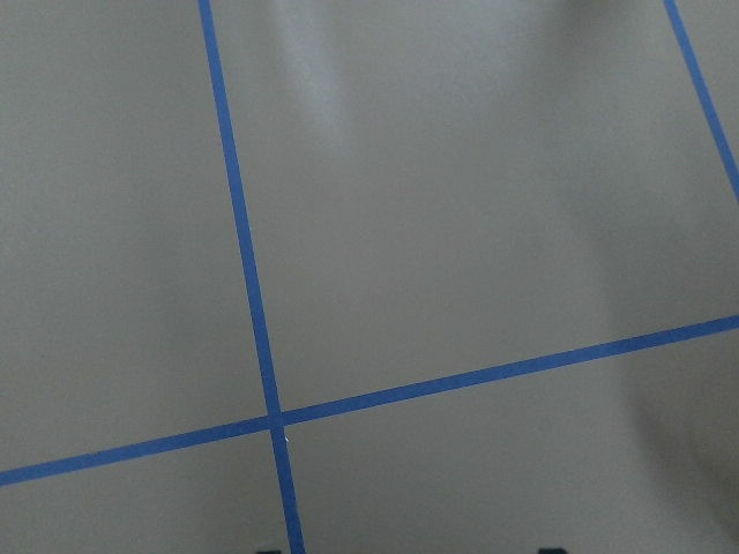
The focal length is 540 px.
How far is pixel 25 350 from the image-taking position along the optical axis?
0.412 metres

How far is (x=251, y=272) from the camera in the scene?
1.385 ft

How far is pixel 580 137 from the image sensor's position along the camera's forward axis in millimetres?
442

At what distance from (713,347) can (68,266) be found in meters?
0.506

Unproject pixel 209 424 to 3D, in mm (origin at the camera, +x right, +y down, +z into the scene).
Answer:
(-120, 108, 401)

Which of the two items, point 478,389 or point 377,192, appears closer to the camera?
point 478,389

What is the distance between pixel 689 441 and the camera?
397 millimetres

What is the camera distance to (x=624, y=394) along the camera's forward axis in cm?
40.4

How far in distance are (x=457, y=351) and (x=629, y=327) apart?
0.134 metres

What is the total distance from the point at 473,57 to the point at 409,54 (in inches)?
2.17

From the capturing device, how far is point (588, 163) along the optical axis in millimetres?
438

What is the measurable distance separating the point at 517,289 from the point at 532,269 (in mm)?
20

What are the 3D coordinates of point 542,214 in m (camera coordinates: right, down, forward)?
(0.139, -0.052, 0.430)

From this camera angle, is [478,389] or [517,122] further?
[517,122]

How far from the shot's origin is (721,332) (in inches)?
16.24

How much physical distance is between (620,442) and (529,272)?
5.60 inches

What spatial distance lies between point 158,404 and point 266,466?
3.70 inches

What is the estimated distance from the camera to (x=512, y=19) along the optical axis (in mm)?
463

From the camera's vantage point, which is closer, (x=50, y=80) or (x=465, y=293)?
(x=465, y=293)

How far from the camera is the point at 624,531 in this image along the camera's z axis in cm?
38.6

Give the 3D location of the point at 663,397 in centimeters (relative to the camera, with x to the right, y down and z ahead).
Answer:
(22.2, 8.9, 40.4)
